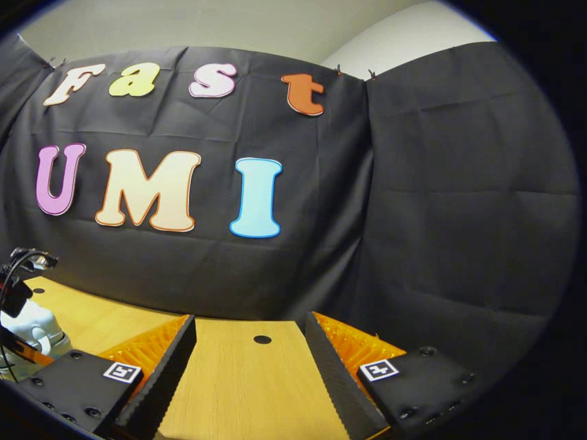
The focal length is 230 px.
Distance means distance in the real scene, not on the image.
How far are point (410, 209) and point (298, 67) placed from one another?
90.1 centimetres

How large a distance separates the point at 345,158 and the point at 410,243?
0.457m

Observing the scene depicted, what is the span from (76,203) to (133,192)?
22.9 cm

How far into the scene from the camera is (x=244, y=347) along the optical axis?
0.519 metres

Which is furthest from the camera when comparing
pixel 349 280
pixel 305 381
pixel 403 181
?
pixel 349 280

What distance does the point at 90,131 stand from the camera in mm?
478

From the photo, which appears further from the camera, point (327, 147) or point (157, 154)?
point (327, 147)

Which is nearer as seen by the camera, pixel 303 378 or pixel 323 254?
pixel 303 378

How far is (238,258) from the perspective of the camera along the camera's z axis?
0.698m

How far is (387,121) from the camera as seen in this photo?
2.881 feet

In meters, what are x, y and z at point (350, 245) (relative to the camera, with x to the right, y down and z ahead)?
(0.244, 0.122, 0.905)

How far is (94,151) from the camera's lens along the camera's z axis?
49.2 cm

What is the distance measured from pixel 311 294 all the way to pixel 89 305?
2.705ft

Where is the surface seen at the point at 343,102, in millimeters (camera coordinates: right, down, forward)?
(270, -638, 917)

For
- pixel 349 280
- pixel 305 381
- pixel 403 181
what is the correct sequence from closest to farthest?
pixel 305 381, pixel 403 181, pixel 349 280

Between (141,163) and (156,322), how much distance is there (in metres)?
0.595

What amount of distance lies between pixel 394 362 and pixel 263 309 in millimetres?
740

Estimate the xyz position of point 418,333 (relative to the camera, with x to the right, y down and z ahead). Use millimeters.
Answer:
(465, 440, 589)

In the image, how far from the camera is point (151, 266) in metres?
0.590

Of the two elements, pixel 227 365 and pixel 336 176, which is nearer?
pixel 227 365

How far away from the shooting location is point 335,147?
2.834 feet

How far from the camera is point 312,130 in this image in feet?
2.760

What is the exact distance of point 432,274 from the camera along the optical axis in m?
0.627
